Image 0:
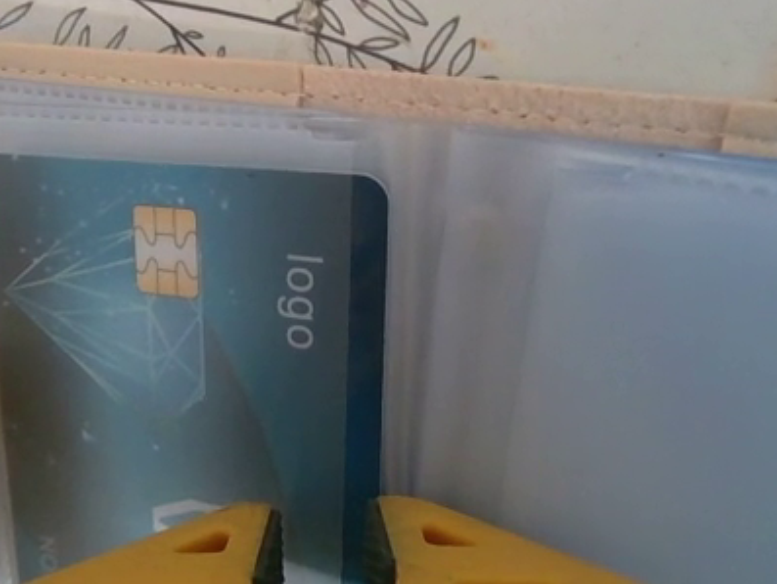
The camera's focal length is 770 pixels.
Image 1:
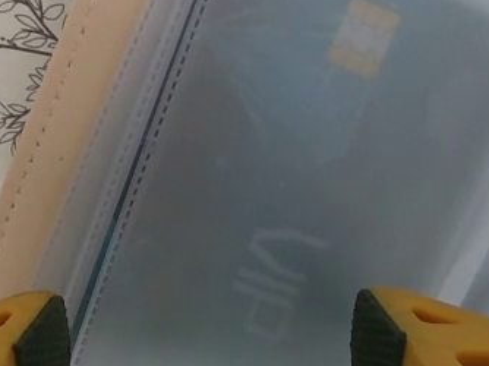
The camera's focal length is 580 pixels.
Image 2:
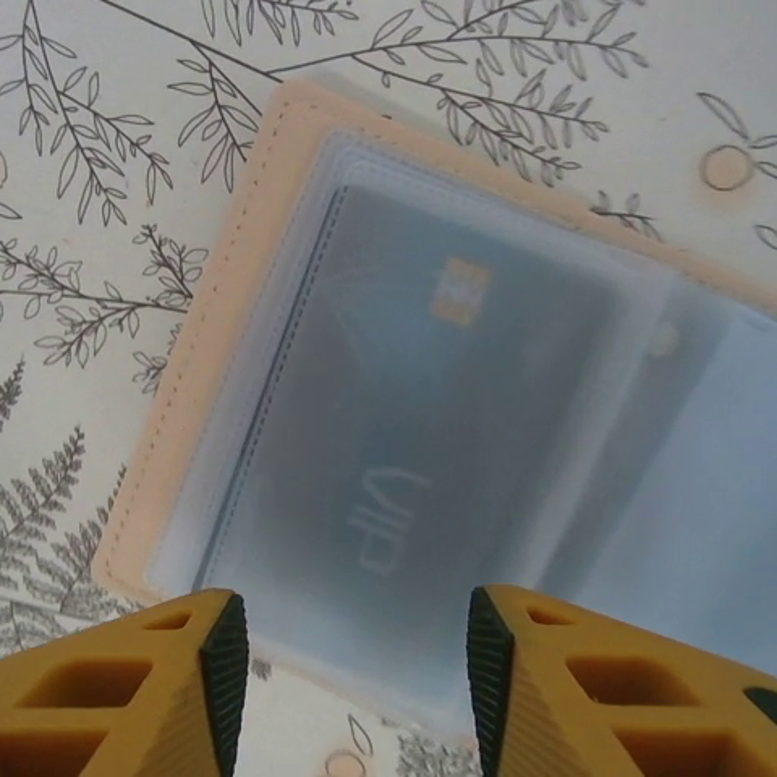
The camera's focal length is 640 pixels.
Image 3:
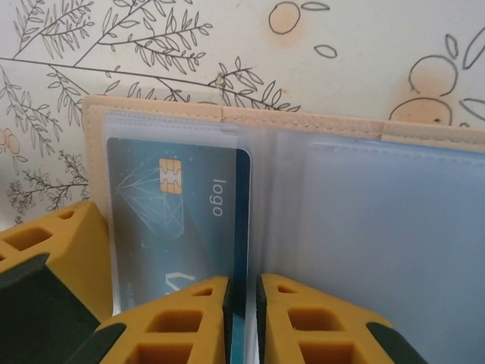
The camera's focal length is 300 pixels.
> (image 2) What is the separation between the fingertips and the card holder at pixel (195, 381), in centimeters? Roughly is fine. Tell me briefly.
About 6 centimeters from the card holder at pixel (195, 381).
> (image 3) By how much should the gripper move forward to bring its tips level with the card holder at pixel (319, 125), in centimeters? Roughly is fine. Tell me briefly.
Approximately 1 centimeter.
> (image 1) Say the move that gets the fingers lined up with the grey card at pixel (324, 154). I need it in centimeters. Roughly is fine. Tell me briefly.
Just 2 centimeters right and 2 centimeters up.
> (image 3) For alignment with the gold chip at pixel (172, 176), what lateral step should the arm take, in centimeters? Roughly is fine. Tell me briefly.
Roughly 2 centimeters left for the gold chip at pixel (172, 176).
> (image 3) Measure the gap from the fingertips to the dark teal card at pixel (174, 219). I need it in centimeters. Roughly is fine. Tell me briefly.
Looks like 3 centimeters.
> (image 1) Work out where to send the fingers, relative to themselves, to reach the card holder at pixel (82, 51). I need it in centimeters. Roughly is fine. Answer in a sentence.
I'd say 2 centimeters left, 4 centimeters up and 3 centimeters forward.
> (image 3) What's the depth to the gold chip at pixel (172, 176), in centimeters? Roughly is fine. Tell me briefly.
Approximately 10 centimeters.
